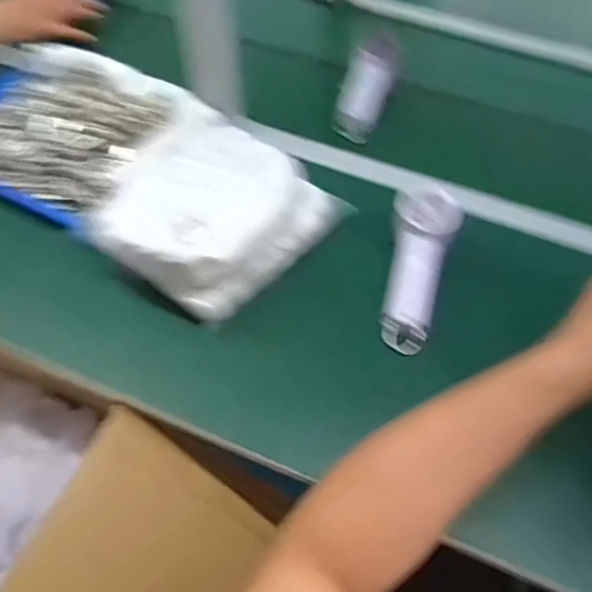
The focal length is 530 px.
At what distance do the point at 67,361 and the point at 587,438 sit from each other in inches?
38.44

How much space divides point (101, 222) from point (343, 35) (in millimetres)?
666

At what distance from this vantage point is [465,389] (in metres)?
0.370

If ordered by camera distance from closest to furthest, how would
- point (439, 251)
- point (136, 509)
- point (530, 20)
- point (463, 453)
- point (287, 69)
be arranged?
1. point (463, 453)
2. point (136, 509)
3. point (439, 251)
4. point (287, 69)
5. point (530, 20)

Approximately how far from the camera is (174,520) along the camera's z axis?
1.797 ft

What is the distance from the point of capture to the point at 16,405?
0.723 m

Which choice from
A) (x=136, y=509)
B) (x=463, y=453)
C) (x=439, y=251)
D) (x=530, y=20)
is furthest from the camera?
(x=530, y=20)

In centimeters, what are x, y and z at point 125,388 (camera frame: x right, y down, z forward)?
(-36.0, 19.8, 118.5)

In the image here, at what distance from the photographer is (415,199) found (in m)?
0.628

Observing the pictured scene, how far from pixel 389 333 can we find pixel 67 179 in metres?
0.426

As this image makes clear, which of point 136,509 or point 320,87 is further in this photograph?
point 320,87

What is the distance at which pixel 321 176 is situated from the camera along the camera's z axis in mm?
748

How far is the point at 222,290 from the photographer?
57.1 cm

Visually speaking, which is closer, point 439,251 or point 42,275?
point 439,251

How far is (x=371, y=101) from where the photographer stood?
2.586 feet

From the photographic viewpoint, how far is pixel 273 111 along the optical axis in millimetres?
1063

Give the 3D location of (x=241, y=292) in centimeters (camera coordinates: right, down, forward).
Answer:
(-5.7, -0.4, 58.3)

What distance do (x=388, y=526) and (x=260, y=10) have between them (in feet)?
3.192

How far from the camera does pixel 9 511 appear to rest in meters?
0.664

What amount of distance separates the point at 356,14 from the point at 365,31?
0.189ft

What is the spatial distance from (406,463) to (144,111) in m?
0.562

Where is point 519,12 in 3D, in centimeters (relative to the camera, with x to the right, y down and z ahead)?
(64.1, -81.1, 146.5)
